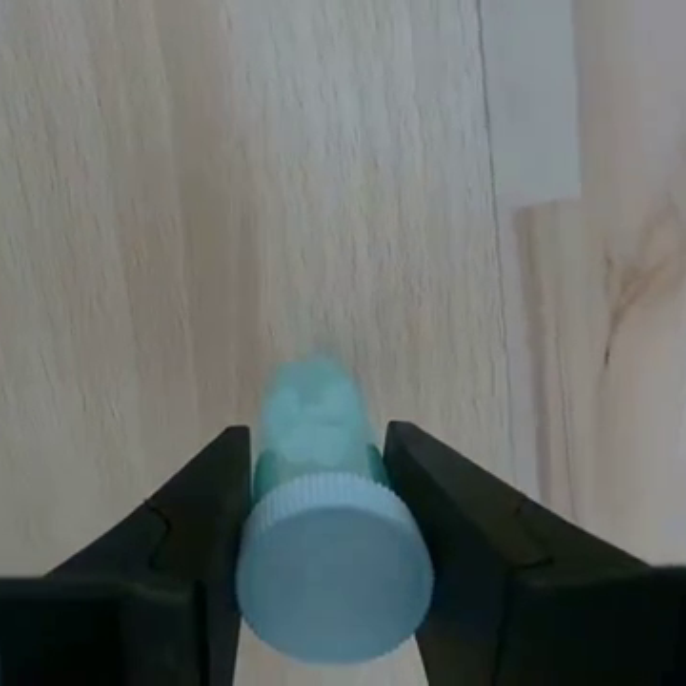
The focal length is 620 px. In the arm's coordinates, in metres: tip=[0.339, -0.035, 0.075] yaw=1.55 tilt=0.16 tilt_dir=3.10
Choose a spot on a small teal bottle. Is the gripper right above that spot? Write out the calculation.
Small teal bottle: pixel (315, 439)
Spot straight below the gripper: (315, 451)
Offset right in the picture ≈ 0.000 m
Offset up in the picture ≈ 0.004 m
Picture right, in the arm's axes = (cos(yaw), sin(yaw)) = (cos(1.55), sin(1.55)) = (0.021, 1.000)
Picture up, in the arm's axes = (-sin(yaw), cos(yaw)) = (-1.000, 0.021)
Move = offset right × picture right + offset up × picture up = 0.000 × (0.021, 1.000) + 0.004 × (-1.000, 0.021) = (-0.004, 0.000) m
Target = tip + move = (0.339, -0.035) + (-0.004, 0.000) = (0.335, -0.035) m
Length of the move = √((-0.004)² + 0.000²) = 0.004 m
Lined up (within 0.02 m)? 0.004 < 0.02, so yes
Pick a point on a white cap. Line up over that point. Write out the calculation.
White cap: pixel (332, 570)
Spot straight below the gripper: (315, 451)
Offset right in the picture ≈ 0.000 m
Offset up in the picture ≈ -0.005 m
Picture right, in the arm's axes = (cos(yaw), sin(yaw)) = (cos(1.55), sin(1.55)) = (0.021, 1.000)
Picture up, in the arm's axes = (-sin(yaw), cos(yaw)) = (-1.000, 0.021)
Move = offset right × picture right + offset up × picture up = 0.000 × (0.021, 1.000) + (-0.005) × (-1.000, 0.021) = (0.005, 0.000) m
Target = tip + move = (0.339, -0.035) + (0.005, 0.000) = (0.344, -0.035) m
Length of the move = √(0.005² + 0.000²) = 0.005 m
Lined up before moving (within 0.02 m)? 0.005 < 0.02, so yes
